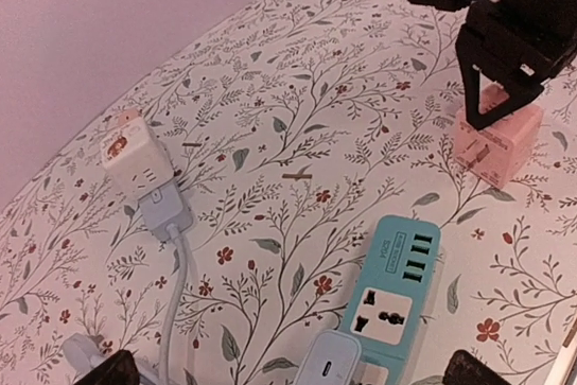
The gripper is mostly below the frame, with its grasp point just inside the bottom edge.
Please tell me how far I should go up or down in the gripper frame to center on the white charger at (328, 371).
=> Down 2.7 in.
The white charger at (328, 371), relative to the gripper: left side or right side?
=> right
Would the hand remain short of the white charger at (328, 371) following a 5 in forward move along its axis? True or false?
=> False.
